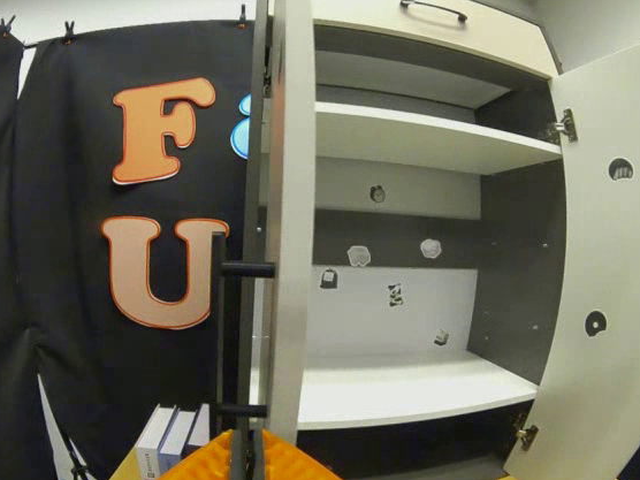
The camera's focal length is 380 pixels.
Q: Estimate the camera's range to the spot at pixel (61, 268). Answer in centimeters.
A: 55.1 centimeters
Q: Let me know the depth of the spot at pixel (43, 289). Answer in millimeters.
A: 542 millimeters
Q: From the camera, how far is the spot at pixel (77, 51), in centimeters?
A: 53.2 centimeters
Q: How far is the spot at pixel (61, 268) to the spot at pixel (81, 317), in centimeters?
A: 11.1 centimeters
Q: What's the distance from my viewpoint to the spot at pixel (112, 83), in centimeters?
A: 55.3 centimeters
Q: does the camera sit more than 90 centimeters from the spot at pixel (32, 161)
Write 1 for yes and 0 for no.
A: 0
